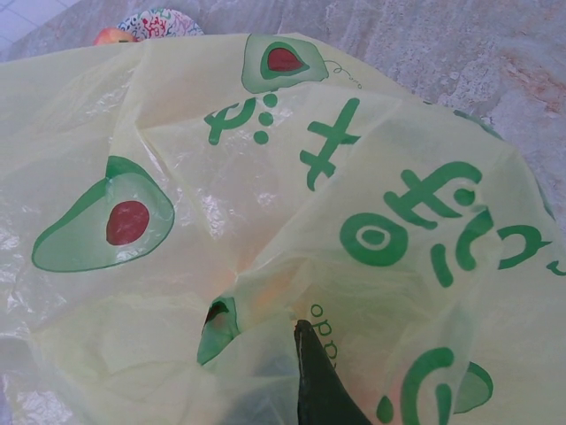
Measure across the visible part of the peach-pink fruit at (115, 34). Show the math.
Real span ≈ 3.4 cm
Edges: (97, 36), (131, 34)
Span in pixels = √((131 − 97)² + (36 − 34)²) = 34 px
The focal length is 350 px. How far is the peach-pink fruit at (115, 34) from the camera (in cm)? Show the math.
Depth = focal length × real span ÷ span in pixels = 350 × 3.4 ÷ 34 = 35.0 cm
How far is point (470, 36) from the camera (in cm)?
24.3
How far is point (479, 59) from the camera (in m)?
0.238
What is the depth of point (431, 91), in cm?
25.0
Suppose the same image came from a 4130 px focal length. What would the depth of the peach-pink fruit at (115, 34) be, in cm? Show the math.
Depth = focal length × real span ÷ span in pixels = 4130 × 3.4 ÷ 34 = 413.0 cm
